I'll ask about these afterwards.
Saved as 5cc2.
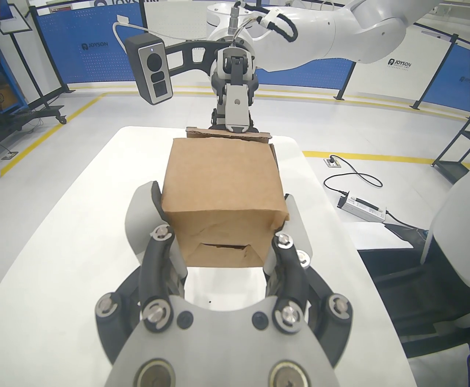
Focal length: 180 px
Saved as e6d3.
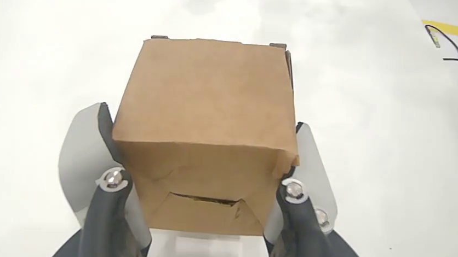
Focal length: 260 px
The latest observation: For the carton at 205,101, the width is 0.072 metres.
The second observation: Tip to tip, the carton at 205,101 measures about 0.104 metres.
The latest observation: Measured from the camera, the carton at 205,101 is 0.115 metres away.
